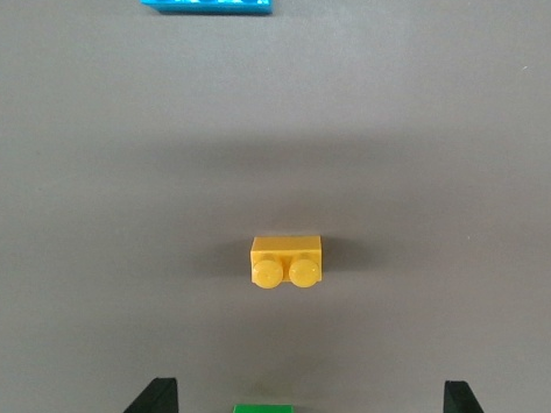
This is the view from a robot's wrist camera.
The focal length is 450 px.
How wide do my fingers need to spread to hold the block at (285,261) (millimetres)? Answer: 44 mm
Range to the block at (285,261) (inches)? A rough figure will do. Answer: 16 in
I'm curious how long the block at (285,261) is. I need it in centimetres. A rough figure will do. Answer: 6 cm
